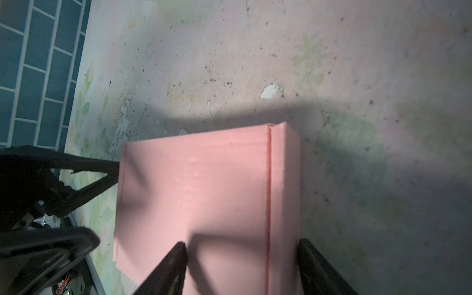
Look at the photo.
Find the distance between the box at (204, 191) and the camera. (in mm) 94 millimeters.
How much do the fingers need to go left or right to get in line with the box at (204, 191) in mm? Left by 19 millimeters.
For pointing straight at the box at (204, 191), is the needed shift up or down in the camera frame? Up.
